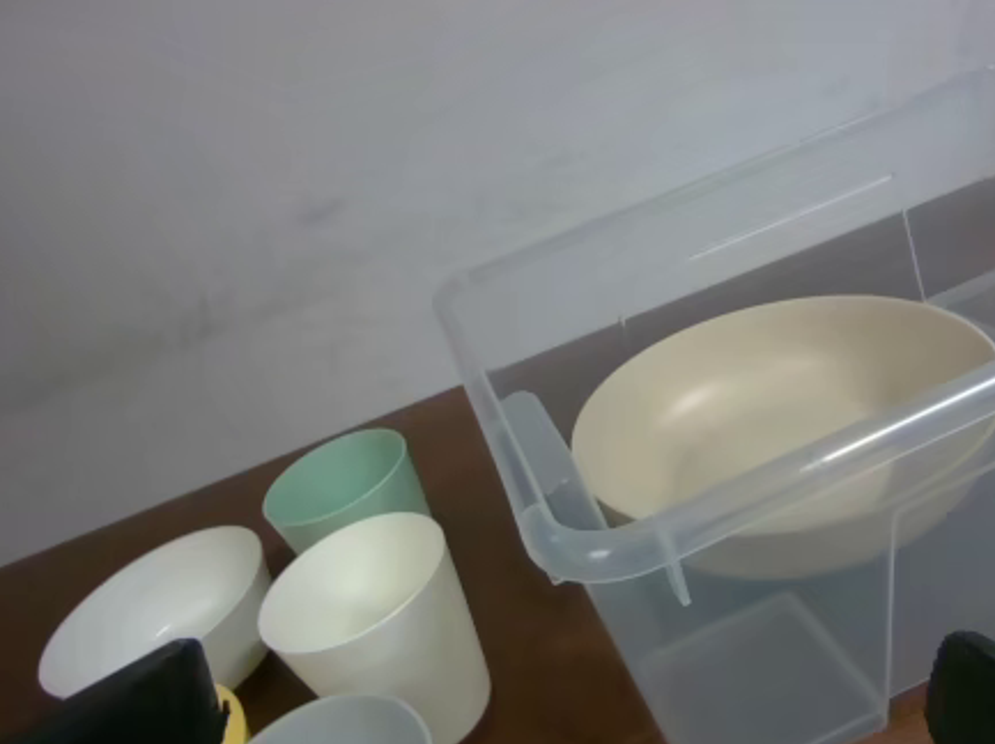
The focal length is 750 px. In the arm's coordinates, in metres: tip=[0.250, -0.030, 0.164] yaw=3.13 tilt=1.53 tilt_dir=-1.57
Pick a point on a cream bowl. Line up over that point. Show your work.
Cream bowl: pixel (189, 593)
Spot straight below the gripper: below the picture
Offset right in the picture ≈ -0.291 m
Offset up in the picture ≈ 0.267 m
Picture right, in the arm's axes = (cos(yaw), sin(yaw)) = (cos(3.13), sin(3.13)) = (-1.000, 0.012)
Picture up, in the arm's axes = (-sin(yaw), cos(yaw)) = (-0.012, -1.000)
Move = offset right × picture right + offset up × picture up = -0.291 × (-1.000, 0.012) + 0.267 × (-0.012, -1.000) = (0.288, -0.270) m
Target = tip + move = (0.250, -0.030) + (0.288, -0.270) = (0.538, -0.300) m
Length of the move = √(0.288² + (-0.270)²) = 0.395 m
Already lined up (within 0.02 m)? 0.395 ≥ 0.02, so no
